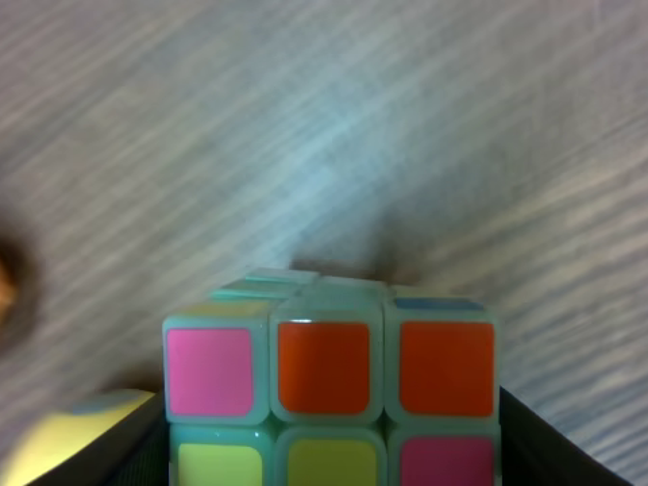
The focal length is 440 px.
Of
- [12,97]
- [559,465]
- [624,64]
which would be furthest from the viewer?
[12,97]

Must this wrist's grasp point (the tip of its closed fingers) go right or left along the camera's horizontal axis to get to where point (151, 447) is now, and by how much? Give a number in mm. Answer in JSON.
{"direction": "left", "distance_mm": 28}

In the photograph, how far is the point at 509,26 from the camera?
14.7 centimetres

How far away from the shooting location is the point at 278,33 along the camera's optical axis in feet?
0.512

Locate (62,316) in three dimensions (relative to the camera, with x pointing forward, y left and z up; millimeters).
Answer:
(171, 102, -29)

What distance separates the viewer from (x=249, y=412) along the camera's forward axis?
0.236ft

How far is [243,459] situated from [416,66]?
0.437ft

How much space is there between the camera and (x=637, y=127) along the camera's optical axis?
0.144 m

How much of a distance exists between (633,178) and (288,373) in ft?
0.459

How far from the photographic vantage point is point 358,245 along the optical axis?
157mm

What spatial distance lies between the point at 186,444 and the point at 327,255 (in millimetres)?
93

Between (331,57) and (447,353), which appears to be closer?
(447,353)

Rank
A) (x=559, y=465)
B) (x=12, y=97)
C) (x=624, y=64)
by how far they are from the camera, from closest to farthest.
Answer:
(x=559, y=465) < (x=624, y=64) < (x=12, y=97)

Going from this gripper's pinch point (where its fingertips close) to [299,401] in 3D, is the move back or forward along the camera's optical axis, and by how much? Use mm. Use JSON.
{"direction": "back", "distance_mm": 24}

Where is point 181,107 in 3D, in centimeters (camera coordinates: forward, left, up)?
(16.1, 5.2, 5.0)

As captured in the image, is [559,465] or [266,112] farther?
[266,112]

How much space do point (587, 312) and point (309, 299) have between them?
0.372 feet

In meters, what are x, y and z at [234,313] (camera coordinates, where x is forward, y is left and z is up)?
(0.074, 0.015, -0.012)

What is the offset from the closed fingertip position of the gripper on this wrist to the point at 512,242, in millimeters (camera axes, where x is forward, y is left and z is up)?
(56, -65, 35)

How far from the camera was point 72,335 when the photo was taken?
0.559 ft

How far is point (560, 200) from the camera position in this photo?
0.486 feet

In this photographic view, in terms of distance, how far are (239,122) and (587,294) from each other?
137mm

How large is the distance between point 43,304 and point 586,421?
0.206m

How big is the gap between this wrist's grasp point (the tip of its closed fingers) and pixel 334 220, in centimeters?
7.5

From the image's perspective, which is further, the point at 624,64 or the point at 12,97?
the point at 12,97

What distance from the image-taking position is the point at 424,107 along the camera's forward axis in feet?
0.498

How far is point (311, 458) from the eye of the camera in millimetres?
71
